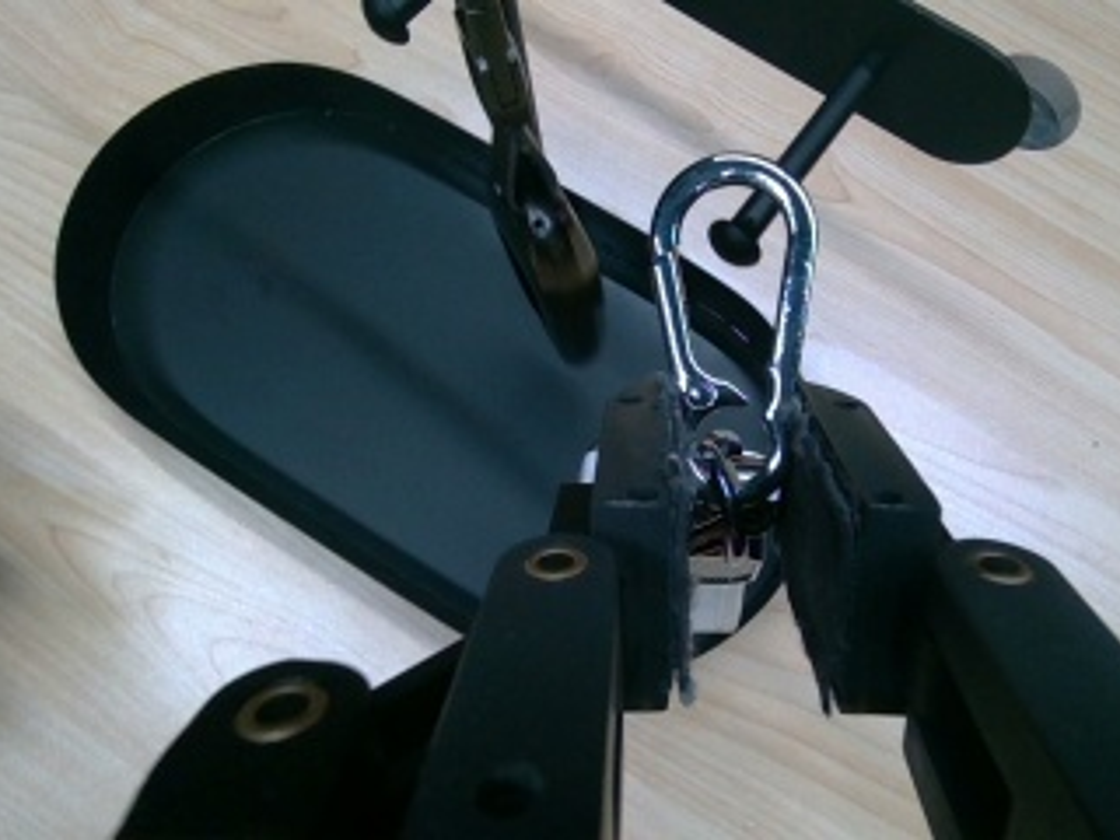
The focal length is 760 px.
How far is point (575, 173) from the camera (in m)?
0.324
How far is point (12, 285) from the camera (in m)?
0.298
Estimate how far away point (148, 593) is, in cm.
27.5
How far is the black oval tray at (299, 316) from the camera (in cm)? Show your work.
Physical size ~ 16.3 cm
Edge pixels: (235, 481), (463, 133)
Size in the image = sqrt((463 - 235)**2 + (481 - 133)**2) = 416 px
Distance = focal length * physical size / size in the image = 760 * 16.3 / 416 = 29.8 cm
